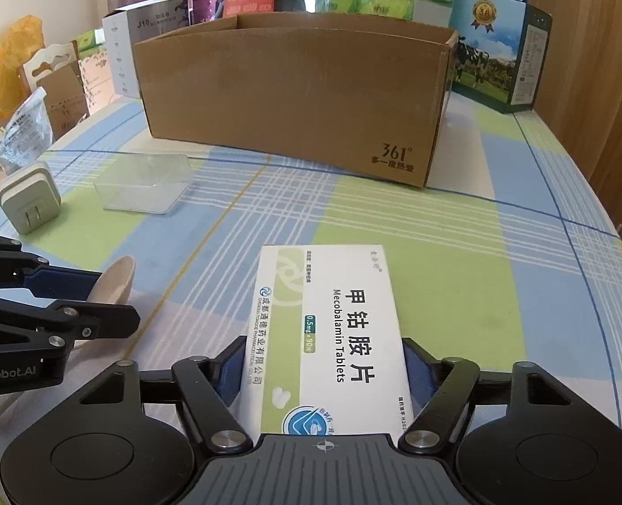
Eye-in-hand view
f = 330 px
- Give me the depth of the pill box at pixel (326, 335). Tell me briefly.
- Maybe 5.0 inches.
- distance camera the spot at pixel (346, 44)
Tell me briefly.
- I'd estimate 8.3 inches.
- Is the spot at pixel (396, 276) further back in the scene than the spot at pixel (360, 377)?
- yep
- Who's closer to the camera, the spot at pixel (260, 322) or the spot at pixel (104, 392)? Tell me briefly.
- That's the spot at pixel (104, 392).
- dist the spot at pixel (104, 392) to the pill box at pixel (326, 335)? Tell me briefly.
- Straight line: 3.4 inches.
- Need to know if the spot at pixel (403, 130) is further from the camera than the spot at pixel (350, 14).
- nope
